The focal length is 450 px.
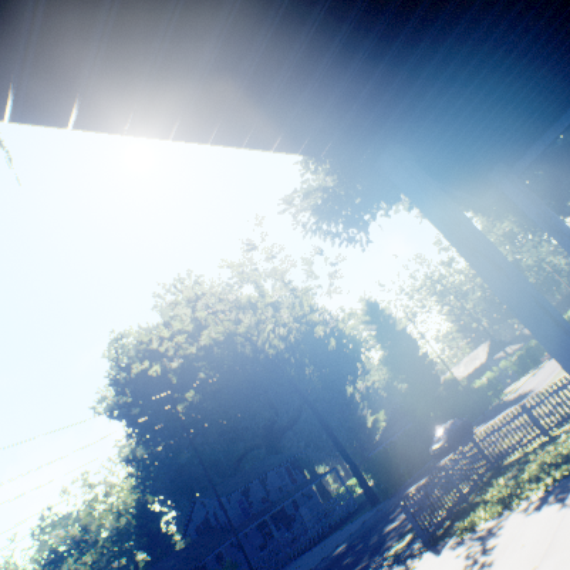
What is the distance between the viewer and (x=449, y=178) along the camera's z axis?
5685mm

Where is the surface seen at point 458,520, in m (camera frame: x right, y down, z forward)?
(5.10, 6.76, 13.59)

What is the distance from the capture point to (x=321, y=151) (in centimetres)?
325

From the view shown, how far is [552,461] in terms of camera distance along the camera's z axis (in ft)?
39.3

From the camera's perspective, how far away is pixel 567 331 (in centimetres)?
298

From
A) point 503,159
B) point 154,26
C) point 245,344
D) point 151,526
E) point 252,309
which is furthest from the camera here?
point 151,526

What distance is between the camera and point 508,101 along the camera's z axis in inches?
164

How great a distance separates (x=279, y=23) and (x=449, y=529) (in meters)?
14.7

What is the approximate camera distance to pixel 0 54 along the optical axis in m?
1.71

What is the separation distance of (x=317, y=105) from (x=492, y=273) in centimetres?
175

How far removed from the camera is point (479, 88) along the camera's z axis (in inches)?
145

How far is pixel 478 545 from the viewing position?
1035cm

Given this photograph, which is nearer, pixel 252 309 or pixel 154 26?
pixel 154 26

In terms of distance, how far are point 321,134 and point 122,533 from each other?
87864mm

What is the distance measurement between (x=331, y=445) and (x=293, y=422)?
47.1ft

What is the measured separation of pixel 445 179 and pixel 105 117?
465 cm

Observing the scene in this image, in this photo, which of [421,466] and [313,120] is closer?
[313,120]

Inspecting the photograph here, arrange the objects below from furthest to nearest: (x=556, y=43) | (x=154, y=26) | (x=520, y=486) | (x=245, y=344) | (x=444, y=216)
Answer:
(x=245, y=344) → (x=520, y=486) → (x=556, y=43) → (x=444, y=216) → (x=154, y=26)

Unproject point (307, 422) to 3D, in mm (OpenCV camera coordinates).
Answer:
(3870, 20880, 72883)

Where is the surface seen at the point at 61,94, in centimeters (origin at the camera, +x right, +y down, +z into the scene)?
(-95, -82, 195)

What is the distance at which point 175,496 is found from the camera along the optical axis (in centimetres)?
6725

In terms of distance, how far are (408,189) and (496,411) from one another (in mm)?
40079

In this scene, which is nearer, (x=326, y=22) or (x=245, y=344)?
(x=326, y=22)
